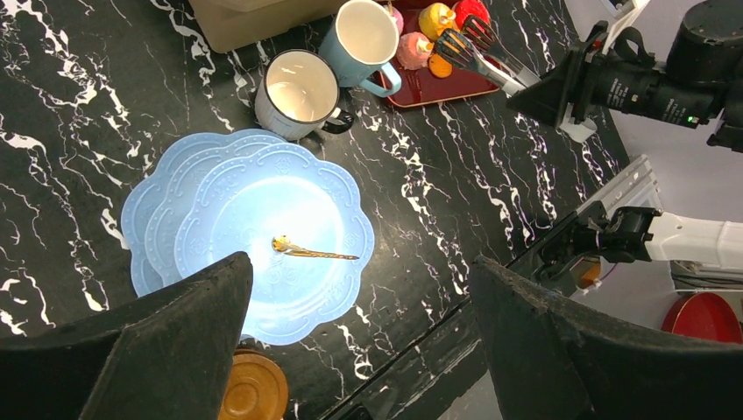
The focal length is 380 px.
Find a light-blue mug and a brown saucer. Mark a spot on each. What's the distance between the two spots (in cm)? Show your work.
Light-blue mug: at (362, 38), depth ≈ 45.3 cm
Brown saucer: at (256, 394), depth ≈ 45.4 cm
Difference across the image ≈ 44.7 cm
Depth difference = 45.4 - 45.3 = 0.1 cm
Straight-line distance = √(difference across the image² + depth difference²) = √(44.7² + 0.1²) = 44.7 cm
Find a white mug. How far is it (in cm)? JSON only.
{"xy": [298, 95], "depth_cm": 43.2}
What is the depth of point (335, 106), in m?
0.448
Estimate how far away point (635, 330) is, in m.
0.075
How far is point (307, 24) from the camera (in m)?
0.536
